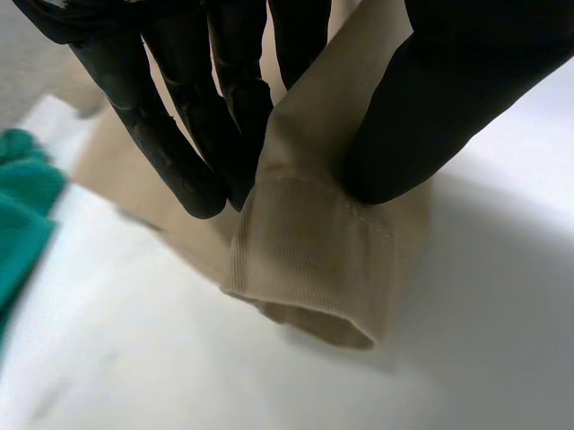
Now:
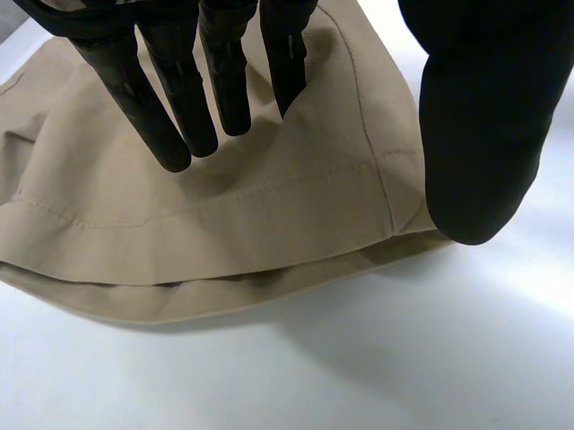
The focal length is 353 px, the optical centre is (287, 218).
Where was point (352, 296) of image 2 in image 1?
out of view
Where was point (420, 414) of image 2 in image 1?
out of view
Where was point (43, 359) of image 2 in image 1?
[217, 356]
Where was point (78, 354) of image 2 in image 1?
[264, 358]
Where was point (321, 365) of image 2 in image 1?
out of view
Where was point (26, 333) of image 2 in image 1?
[191, 318]
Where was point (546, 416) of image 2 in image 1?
out of view
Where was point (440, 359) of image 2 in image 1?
out of view
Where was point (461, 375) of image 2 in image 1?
out of view
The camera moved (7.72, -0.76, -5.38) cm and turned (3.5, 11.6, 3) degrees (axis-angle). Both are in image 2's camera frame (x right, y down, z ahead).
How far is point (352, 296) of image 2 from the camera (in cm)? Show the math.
Same point in image 1: out of view, so can't triangulate
Depth ≈ 16.2 cm
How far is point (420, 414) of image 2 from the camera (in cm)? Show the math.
Same point in image 1: out of view, so can't triangulate
Depth ≈ 13.6 cm
